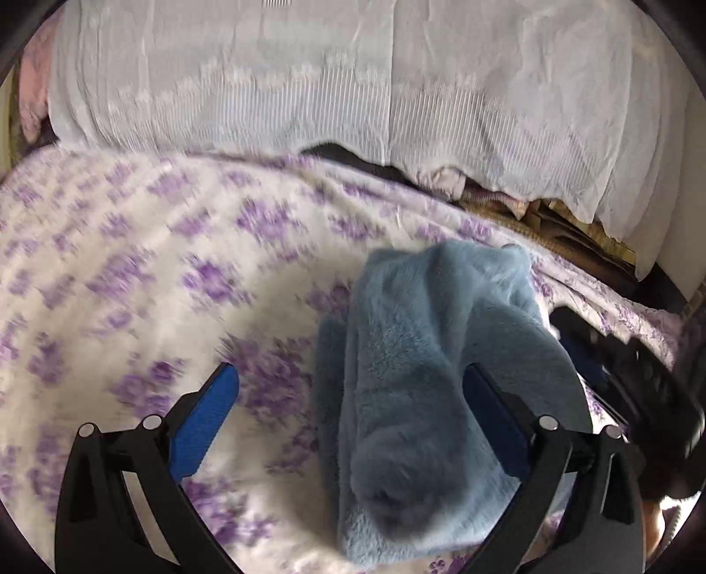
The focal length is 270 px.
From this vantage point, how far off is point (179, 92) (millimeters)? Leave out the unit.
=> 341
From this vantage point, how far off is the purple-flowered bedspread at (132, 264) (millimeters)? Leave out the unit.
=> 185
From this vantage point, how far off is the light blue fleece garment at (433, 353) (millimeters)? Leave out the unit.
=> 130
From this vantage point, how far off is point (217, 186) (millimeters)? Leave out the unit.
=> 291
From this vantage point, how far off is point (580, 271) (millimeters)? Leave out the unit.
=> 377
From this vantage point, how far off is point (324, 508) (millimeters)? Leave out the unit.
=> 113
